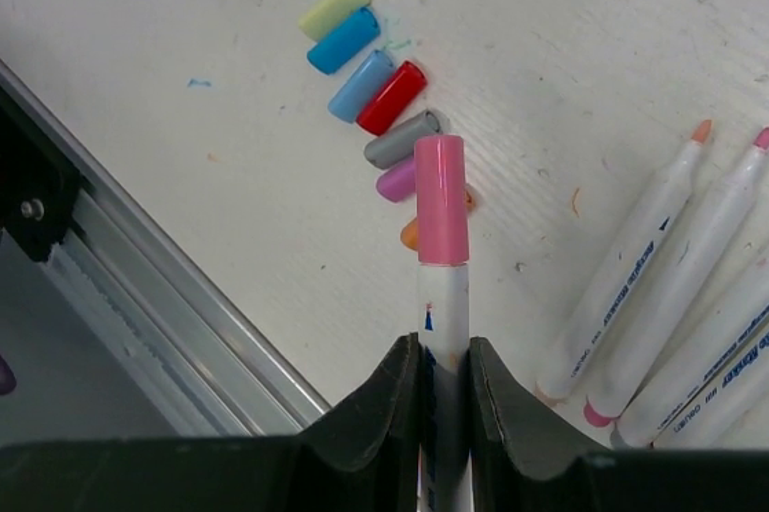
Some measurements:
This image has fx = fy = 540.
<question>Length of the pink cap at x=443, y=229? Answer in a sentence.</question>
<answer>That's around 0.030 m.</answer>
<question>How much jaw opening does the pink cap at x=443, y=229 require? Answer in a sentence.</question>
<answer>I'd put it at 0.011 m.</answer>
